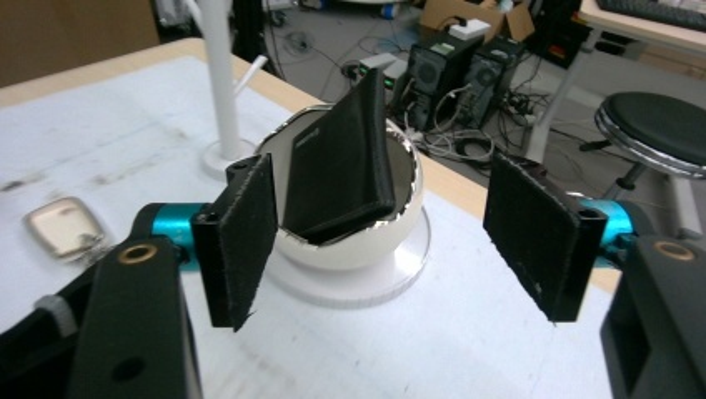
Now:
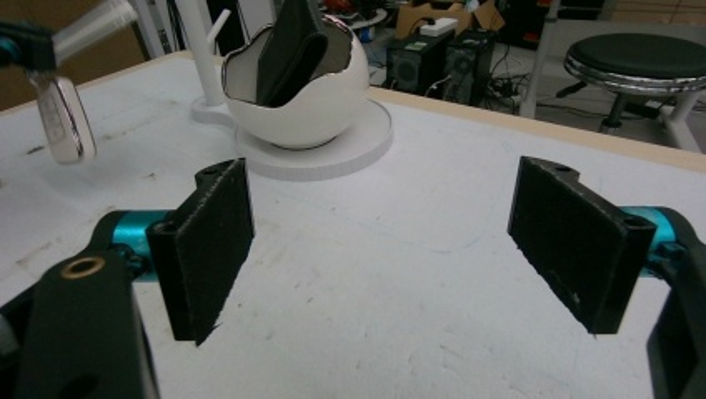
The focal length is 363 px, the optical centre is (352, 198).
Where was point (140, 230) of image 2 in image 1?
on the gripper
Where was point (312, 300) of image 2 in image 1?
out of view
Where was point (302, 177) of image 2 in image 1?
[324, 304]
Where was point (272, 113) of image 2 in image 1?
[306, 249]
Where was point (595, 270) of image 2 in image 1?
on the gripper
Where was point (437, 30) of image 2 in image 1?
[467, 34]
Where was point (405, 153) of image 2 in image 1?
[440, 282]
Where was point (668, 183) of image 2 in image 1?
out of view
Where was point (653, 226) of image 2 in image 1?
on the gripper
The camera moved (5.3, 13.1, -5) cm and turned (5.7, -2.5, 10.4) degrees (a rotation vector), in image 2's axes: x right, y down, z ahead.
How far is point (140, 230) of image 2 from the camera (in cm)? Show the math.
In image 1: it moves with the camera, so can't triangulate
Estimated depth ≈ 8.1 cm
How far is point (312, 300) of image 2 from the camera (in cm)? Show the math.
In image 1: out of view, so can't triangulate
Estimated depth ≈ 22.8 cm
